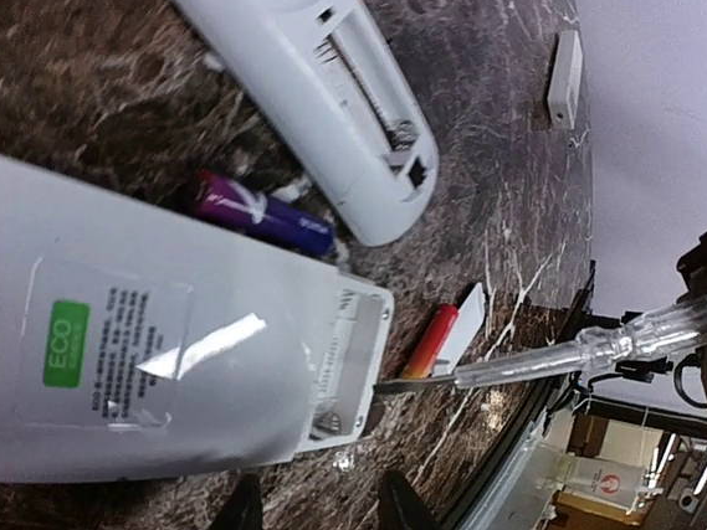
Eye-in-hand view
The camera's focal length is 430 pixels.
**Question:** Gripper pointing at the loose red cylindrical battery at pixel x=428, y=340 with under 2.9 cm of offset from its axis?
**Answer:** no

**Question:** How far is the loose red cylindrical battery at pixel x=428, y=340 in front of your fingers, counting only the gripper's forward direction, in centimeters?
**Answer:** about 8.4 cm

